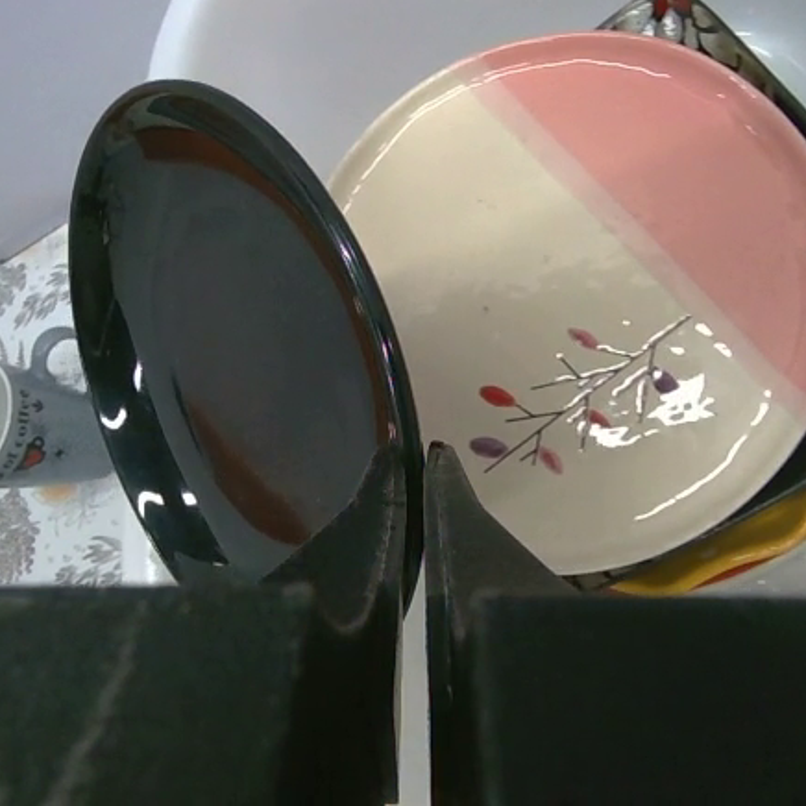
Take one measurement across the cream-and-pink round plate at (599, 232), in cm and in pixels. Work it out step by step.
Actual size ≈ 19.6 cm
Edges: (526, 41), (708, 528)
Size in pixels = sqrt((708 - 526)^2 + (528 - 41)^2) = 520 px
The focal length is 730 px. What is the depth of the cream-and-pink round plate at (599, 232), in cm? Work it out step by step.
Distance from the camera = focal length * actual size / size in pixels = 730 * 19.6 / 520 = 27.5 cm
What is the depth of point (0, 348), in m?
0.53
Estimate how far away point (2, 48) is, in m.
0.39
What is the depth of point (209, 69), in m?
0.29
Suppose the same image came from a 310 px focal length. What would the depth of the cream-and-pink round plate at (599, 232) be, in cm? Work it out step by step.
Distance from the camera = focal length * actual size / size in pixels = 310 * 19.6 / 520 = 11.7 cm
